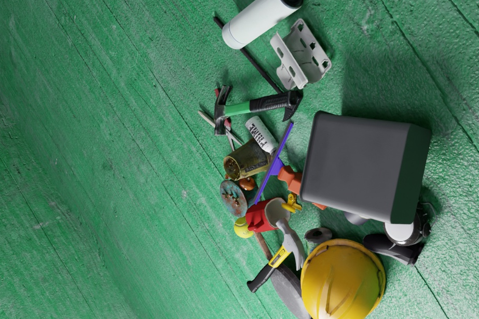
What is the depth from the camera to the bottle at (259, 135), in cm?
121.3
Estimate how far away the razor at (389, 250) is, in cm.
104.4
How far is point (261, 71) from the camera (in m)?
1.146
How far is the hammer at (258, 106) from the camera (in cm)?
116.2
